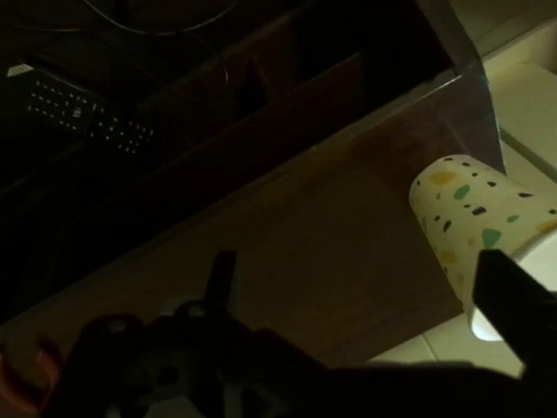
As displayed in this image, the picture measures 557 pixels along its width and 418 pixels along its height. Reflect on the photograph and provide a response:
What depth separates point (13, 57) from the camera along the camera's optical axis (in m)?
0.447

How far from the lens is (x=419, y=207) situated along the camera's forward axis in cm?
33.0

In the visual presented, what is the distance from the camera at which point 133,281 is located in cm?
33.3

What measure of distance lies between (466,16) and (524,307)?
75.4 centimetres

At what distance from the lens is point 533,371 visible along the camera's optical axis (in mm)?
86

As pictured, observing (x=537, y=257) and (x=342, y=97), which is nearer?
(x=537, y=257)

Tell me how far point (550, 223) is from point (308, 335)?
9.63 inches

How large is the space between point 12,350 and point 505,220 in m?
0.374

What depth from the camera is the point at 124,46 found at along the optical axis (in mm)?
476

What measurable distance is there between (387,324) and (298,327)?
0.314ft

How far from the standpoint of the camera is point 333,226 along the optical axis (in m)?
0.346

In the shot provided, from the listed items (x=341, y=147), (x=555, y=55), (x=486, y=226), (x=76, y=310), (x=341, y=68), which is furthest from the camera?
(x=555, y=55)

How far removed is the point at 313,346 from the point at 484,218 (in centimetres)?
23.0

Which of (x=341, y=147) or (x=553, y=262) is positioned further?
(x=341, y=147)

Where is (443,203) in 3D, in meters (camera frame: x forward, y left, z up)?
(0.308, -0.114, 0.004)

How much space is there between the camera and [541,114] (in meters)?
0.602

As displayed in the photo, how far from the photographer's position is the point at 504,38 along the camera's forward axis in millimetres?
693

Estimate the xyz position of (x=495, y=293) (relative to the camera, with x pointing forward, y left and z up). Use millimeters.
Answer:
(146, -71, -28)

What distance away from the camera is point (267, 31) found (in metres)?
0.496

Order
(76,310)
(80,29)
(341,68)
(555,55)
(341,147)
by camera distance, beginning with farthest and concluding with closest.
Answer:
1. (555,55)
2. (80,29)
3. (341,68)
4. (76,310)
5. (341,147)

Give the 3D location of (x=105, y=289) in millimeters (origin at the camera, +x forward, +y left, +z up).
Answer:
(332, 130, -60)

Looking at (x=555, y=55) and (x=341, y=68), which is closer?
(x=341, y=68)

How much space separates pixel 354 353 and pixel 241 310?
6.18 inches
